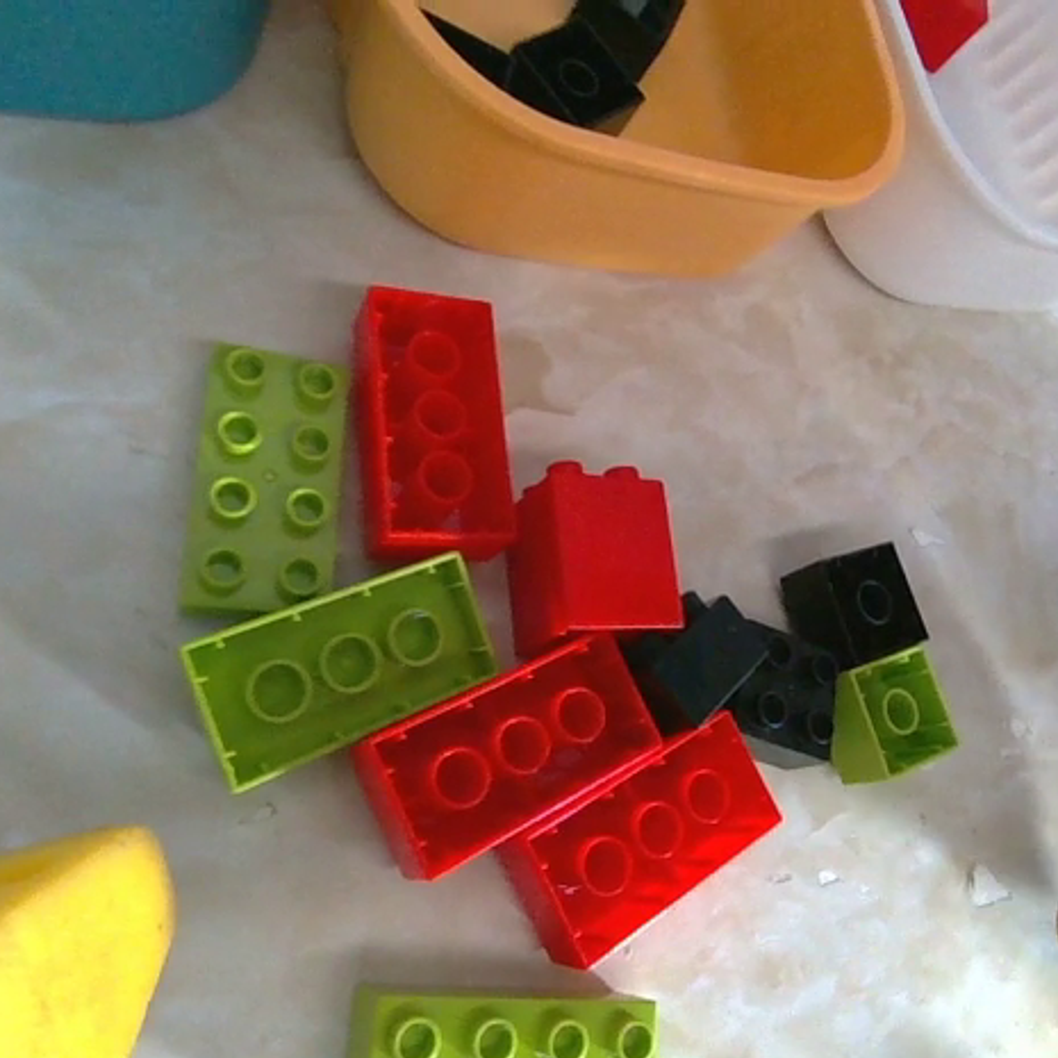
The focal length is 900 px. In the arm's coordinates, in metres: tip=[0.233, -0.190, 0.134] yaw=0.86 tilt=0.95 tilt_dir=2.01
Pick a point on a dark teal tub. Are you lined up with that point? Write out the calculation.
Dark teal tub: pixel (60, 58)
Where the gripper would land if lowered vertically: (337, 893)
Error right in the picture ≈ -0.086 m
Error up in the picture ≈ 0.165 m
Picture right, in the arm's axes = (cos(yaw), sin(yaw)) = (cos(0.86), sin(0.86)) = (0.652, 0.758)
Picture up, in the arm's axes = (-sin(yaw), cos(yaw)) = (-0.758, 0.652)
Move = error right × picture right + error up × picture up = -0.086 × (0.652, 0.758) + 0.165 × (-0.758, 0.652) = (-0.181, 0.042) m
Goal = tip + move = (0.233, -0.190) + (-0.181, 0.042) = (0.052, -0.148) m
Distance to move = √((-0.181)² + 0.042²) = 0.186 m
Lined up (within 0.02 m)? 0.186 ≥ 0.02, so no
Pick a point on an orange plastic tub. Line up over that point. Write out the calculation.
Orange plastic tub: pixel (767, 126)
Where the gripper would land if lowered vertically: (337, 893)
Error right in the picture ≈ 0.111 m
Error up in the picture ≈ 0.250 m
Picture right, in the arm's axes = (cos(yaw), sin(yaw)) = (cos(0.86), sin(0.86)) = (0.652, 0.758)
Picture up, in the arm's axes = (-sin(yaw), cos(yaw)) = (-0.758, 0.652)
Move = error right × picture right + error up × picture up = 0.111 × (0.652, 0.758) + 0.250 × (-0.758, 0.652) = (-0.117, 0.247) m
Goal = tip + move = (0.233, -0.190) + (-0.117, 0.247) = (0.116, 0.057) m
Distance to move = √((-0.117)² + 0.247²) = 0.273 m
Already lined up (within 0.02 m)? 0.273 ≥ 0.02, so no
